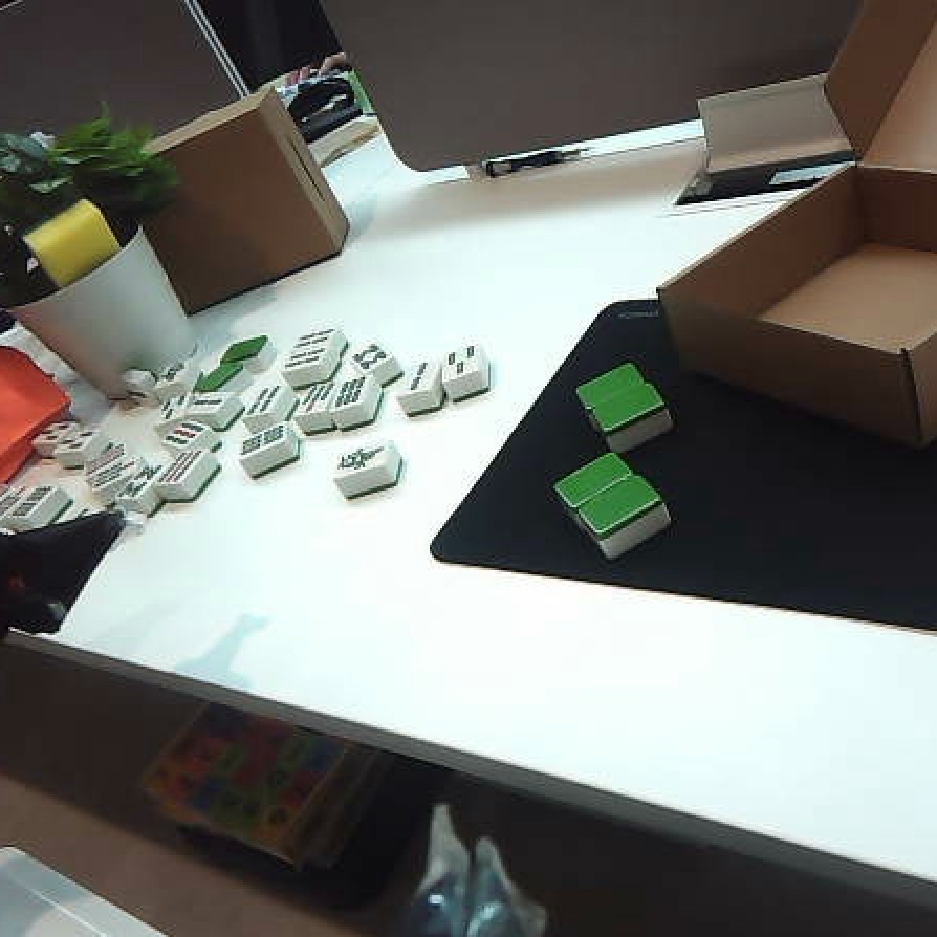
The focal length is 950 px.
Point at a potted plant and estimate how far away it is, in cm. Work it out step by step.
Position in the image: (114, 319)
Edge pixels: (19, 319), (108, 122)
Size in pixels = √((108 − 19)² + (319 − 122)²) = 216 px
Real size ≈ 22.7 cm
Distance from the camera = focal length × real size ÷ size in pixels = 950 × 22.7 ÷ 216 = 99.8 cm
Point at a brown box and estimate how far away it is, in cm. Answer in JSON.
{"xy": [254, 214], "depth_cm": 109.0}
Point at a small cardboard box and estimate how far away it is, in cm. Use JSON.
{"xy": [910, 281], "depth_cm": 64.3}
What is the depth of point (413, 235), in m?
1.072
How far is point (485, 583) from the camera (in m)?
0.583
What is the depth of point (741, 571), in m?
0.509
